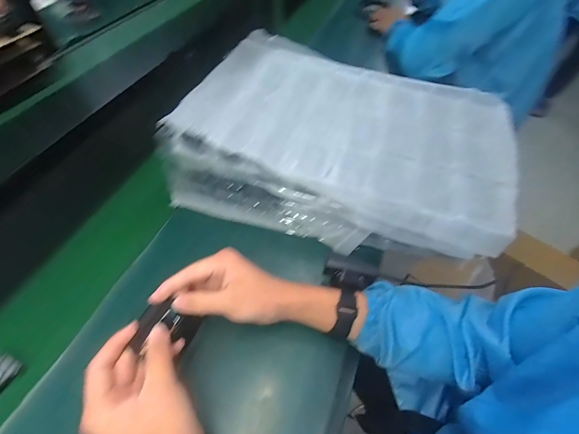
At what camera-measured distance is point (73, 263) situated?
0.495 meters

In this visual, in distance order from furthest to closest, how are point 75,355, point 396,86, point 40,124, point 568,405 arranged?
point 40,124
point 396,86
point 75,355
point 568,405

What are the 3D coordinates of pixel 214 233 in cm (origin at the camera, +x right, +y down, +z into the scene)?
(-12.5, 2.8, 50.1)

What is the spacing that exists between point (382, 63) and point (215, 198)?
0.741m

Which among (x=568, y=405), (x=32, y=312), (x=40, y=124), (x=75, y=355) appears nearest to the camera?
(x=568, y=405)

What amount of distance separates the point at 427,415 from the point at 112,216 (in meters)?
0.605

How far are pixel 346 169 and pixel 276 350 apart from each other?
0.261 m

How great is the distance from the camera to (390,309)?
14.41 inches

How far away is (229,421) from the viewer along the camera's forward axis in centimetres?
35.0

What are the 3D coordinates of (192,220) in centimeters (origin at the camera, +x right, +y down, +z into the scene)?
(-16.1, 0.7, 49.9)

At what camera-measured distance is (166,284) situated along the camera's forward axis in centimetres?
34.1

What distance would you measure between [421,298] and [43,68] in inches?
41.03

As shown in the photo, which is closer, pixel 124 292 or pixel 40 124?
pixel 124 292

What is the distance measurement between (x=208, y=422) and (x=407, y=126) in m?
0.507

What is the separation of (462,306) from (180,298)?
345 millimetres

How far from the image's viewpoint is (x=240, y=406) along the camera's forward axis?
0.361 meters

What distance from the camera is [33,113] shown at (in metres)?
0.881

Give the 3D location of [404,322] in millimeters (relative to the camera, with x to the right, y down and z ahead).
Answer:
(141, 129, 366)

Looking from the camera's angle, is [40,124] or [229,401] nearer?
[229,401]

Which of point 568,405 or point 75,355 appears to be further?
point 75,355

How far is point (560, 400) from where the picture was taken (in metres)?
0.230

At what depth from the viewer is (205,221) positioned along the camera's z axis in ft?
1.644

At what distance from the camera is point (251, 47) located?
57.8 centimetres
